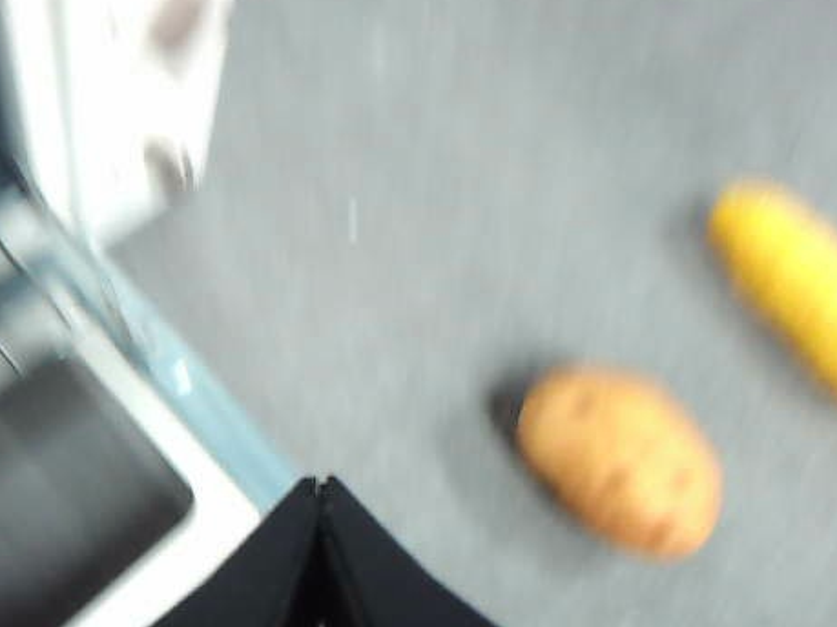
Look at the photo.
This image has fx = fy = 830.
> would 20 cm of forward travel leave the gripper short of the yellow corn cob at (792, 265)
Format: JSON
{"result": true}
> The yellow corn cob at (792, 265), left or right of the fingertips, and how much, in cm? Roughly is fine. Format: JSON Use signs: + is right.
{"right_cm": 24}
